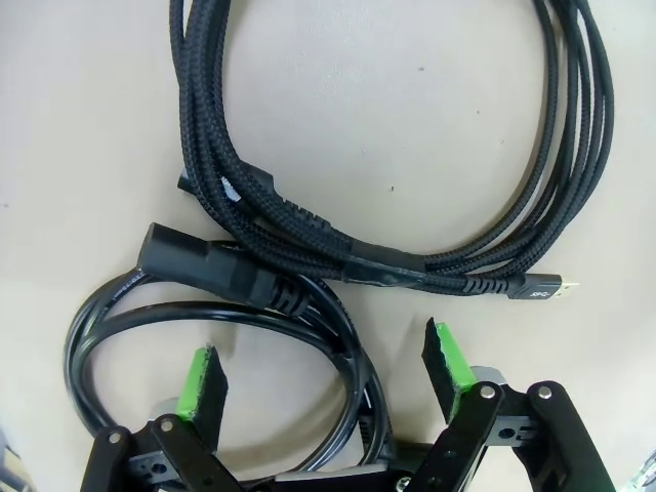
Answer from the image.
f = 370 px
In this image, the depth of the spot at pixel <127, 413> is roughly 6.5 in.
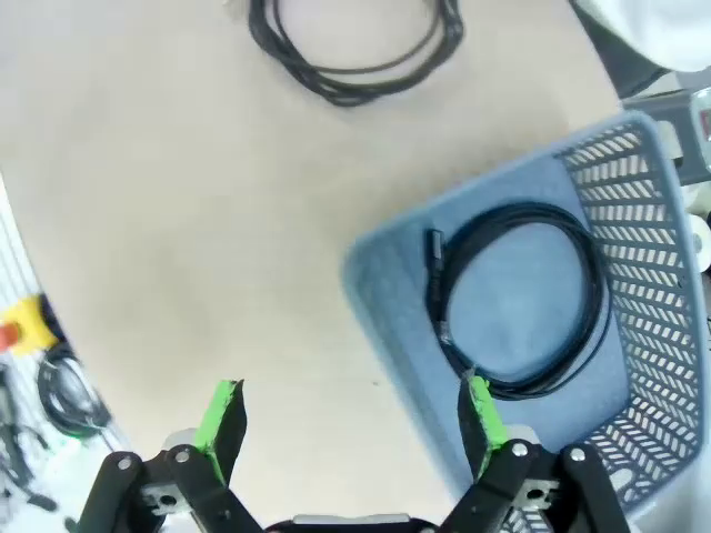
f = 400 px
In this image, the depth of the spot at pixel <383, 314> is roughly 12.9 in.
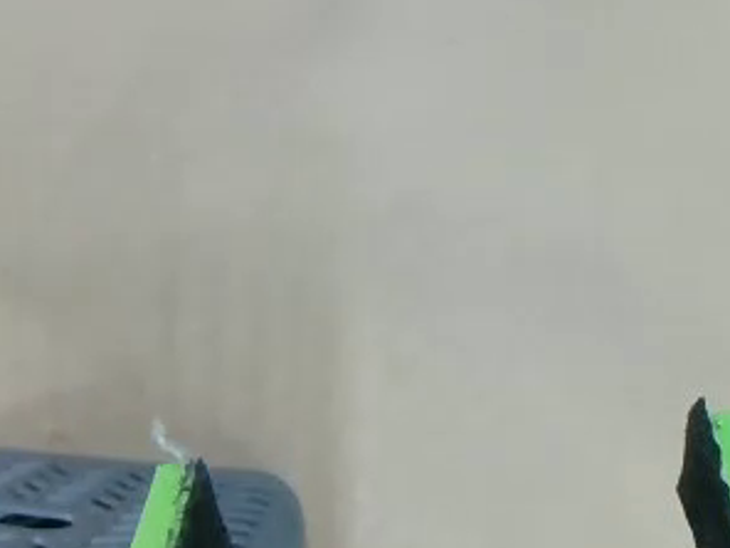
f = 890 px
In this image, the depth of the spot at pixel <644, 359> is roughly 12.8 in.
